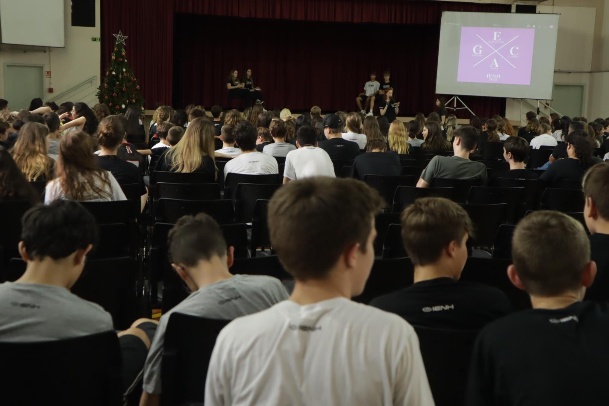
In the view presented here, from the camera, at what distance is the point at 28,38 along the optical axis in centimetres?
1343

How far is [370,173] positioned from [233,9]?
10.7 meters

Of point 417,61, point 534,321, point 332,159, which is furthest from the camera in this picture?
point 417,61

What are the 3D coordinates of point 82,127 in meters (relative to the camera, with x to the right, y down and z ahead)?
(-2.73, -0.93, 7.88)

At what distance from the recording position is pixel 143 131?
1110cm

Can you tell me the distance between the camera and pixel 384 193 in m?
5.57

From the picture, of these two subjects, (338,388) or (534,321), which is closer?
(338,388)

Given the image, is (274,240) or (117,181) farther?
(117,181)

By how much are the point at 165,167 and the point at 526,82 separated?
1175cm

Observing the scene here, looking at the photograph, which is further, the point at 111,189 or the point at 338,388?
the point at 111,189

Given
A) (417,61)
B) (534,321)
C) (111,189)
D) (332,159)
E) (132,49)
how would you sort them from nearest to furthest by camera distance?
(534,321)
(111,189)
(332,159)
(132,49)
(417,61)

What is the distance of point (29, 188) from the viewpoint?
390 cm

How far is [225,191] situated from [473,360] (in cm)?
399

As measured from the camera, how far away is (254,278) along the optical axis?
224cm

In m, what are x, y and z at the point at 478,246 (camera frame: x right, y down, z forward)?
(1.30, 0.32, 4.77)

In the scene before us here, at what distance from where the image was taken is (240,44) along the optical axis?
17.9 m

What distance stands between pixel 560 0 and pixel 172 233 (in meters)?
16.9

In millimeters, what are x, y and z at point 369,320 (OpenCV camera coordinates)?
(135, 243, 1324)

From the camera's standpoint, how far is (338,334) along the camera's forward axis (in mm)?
1314

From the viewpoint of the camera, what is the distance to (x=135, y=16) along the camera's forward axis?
14.8 metres

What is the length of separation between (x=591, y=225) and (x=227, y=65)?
16.0 metres

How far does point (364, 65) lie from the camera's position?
18.6m

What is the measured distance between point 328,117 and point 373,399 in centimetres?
606
